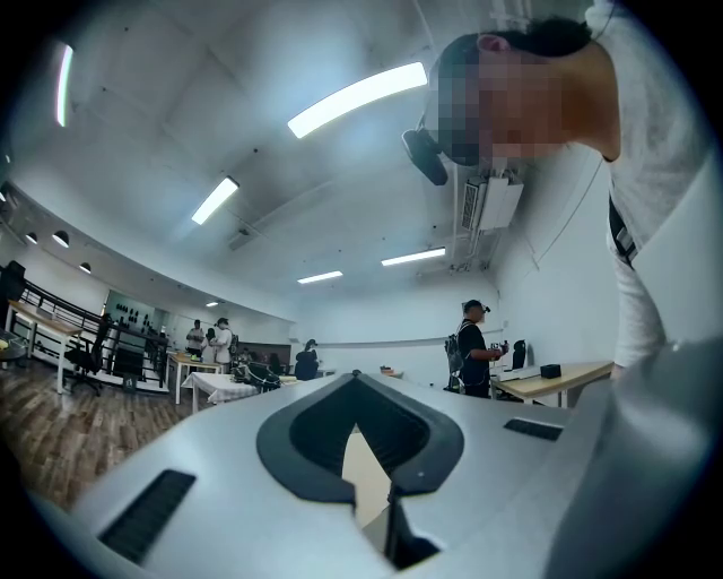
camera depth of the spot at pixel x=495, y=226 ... 2.134 meters
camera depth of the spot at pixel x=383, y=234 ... 3.333 meters
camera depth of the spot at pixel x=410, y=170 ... 2.073 meters
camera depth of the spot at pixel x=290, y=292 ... 5.310 meters
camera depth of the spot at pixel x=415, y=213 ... 2.798 meters
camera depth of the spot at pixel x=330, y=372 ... 4.434 meters
